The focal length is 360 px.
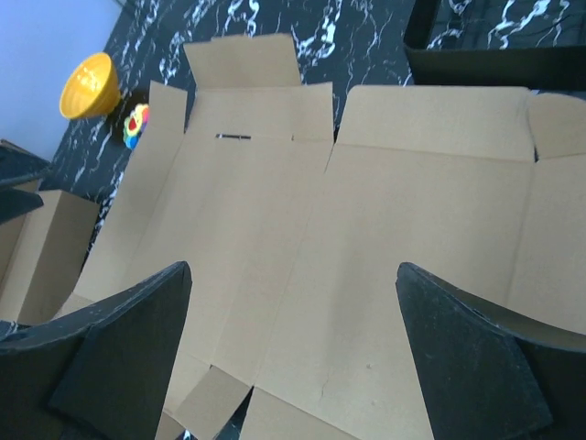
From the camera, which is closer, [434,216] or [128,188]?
[434,216]

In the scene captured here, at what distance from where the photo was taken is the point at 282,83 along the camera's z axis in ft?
1.43

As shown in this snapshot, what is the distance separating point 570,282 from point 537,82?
0.513ft

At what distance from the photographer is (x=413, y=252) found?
308 mm

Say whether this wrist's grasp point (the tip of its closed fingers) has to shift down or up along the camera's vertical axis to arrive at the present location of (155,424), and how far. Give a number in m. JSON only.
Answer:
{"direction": "down", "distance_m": 0.044}

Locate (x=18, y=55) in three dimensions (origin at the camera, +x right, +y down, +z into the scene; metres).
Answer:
(-0.496, -0.301, 0.634)

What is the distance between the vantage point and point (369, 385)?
0.29 meters

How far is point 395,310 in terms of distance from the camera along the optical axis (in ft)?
0.98

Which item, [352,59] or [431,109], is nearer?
[431,109]

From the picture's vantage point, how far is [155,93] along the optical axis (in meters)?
0.49

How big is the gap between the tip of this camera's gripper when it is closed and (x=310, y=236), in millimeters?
210

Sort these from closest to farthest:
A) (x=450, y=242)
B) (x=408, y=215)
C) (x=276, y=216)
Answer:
(x=450, y=242), (x=408, y=215), (x=276, y=216)

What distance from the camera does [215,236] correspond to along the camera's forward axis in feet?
1.37

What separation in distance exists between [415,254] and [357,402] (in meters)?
0.13

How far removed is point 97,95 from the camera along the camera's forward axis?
22.12 inches

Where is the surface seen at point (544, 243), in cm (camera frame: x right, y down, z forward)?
(18.6, 1.5, 26.6)

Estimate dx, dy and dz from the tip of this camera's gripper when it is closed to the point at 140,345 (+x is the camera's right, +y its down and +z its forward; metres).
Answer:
(-0.043, 0.015, -0.048)

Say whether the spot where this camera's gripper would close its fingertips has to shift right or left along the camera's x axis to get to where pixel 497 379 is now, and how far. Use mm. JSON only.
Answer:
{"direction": "right", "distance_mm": 45}

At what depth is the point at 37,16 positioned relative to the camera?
25.56 inches

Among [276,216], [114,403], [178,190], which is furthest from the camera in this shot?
[178,190]

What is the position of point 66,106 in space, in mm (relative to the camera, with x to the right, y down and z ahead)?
(-394, -200, 606)

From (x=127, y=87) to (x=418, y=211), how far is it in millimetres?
558

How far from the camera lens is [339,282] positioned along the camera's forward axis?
0.33 m

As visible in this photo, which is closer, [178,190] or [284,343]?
[284,343]

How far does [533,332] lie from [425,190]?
259 millimetres

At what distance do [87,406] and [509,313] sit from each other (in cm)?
10.2

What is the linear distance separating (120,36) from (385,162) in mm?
646
